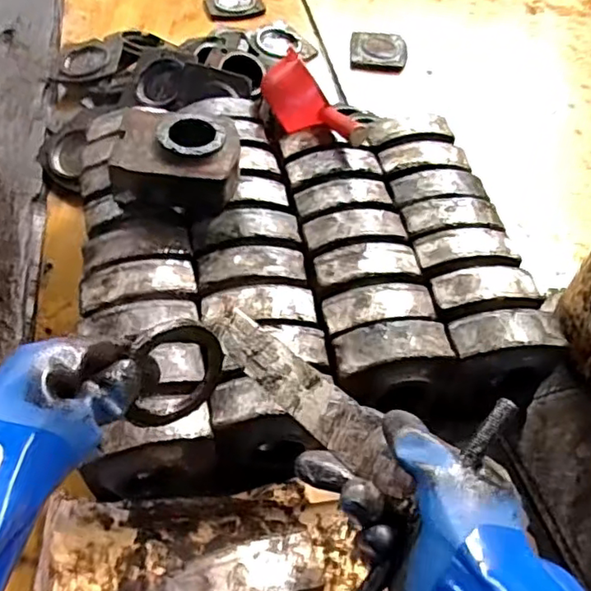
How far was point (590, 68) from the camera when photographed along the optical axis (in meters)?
1.420

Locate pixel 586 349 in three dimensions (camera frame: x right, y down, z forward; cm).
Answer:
(43.7, 8.1, 89.4)

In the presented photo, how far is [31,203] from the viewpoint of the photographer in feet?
3.617

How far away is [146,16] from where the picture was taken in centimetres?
152.1

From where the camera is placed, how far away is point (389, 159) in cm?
99.4

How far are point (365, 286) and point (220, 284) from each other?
8.04 inches

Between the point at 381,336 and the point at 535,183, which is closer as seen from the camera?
the point at 381,336

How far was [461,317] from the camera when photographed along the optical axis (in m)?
0.816

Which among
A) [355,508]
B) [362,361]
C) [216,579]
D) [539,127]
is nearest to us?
[355,508]

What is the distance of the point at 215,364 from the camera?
1.586 ft

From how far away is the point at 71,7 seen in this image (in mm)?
1502

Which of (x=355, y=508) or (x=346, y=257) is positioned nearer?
(x=355, y=508)

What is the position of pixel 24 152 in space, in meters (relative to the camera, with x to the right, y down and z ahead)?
(-0.533, -0.281, 1.170)

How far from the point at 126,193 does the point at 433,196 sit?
1.542 feet

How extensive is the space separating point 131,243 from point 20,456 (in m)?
0.551

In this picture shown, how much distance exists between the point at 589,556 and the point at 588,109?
0.985 metres

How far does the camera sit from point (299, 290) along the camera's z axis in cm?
83.9

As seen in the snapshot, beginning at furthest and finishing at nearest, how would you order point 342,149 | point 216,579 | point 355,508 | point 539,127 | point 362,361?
point 539,127
point 342,149
point 362,361
point 216,579
point 355,508

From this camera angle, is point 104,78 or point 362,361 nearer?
point 362,361

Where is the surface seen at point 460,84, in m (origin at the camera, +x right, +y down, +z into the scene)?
(0.384, -0.491, 1.383)

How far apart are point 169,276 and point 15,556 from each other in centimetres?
51.4

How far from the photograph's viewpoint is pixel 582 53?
144.6 centimetres

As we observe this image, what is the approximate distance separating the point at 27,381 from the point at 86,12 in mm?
1427
